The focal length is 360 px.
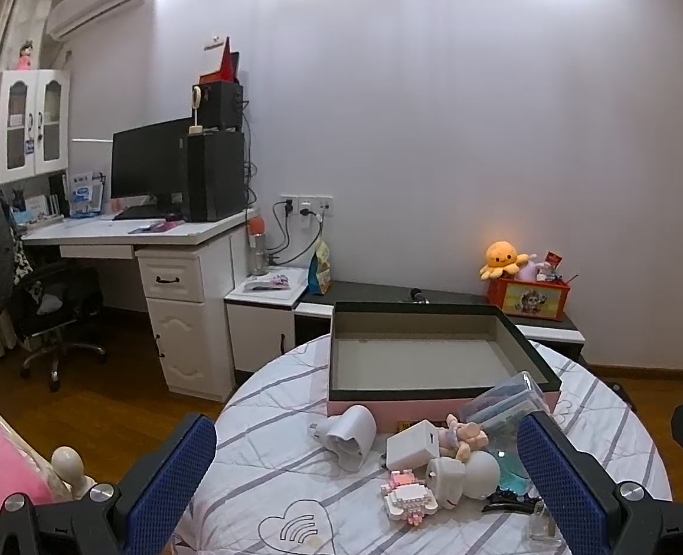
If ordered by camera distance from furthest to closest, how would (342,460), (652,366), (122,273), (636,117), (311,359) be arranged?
(122,273), (652,366), (636,117), (311,359), (342,460)

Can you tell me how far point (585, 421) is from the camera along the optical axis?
0.37 m

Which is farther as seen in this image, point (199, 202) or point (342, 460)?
point (199, 202)

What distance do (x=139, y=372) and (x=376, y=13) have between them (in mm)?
2041

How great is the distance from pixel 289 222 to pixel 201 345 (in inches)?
26.98

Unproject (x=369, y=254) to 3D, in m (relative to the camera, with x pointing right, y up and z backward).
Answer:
(0.129, 0.107, -1.663)

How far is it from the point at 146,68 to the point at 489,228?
199.4cm

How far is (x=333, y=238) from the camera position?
167.5 cm

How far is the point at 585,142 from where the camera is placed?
4.256 ft

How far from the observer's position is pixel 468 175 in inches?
57.84

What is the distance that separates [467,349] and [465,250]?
1.11m

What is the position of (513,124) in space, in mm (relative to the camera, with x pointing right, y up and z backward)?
(727, 681, -1354)

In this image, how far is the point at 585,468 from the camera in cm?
6.6

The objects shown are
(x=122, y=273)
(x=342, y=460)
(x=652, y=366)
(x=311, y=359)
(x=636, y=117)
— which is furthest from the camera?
(x=122, y=273)

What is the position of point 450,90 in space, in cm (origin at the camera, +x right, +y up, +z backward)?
(45.1, 81.2, -136.7)

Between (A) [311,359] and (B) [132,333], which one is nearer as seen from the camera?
(A) [311,359]

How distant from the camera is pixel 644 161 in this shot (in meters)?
1.24

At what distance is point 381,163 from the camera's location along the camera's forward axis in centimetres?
152.9

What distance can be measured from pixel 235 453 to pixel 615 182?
181.4cm

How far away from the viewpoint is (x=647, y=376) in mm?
1524

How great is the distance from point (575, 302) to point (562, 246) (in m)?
0.30

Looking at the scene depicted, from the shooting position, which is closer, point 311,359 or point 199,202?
point 311,359

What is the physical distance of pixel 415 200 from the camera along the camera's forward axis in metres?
1.55
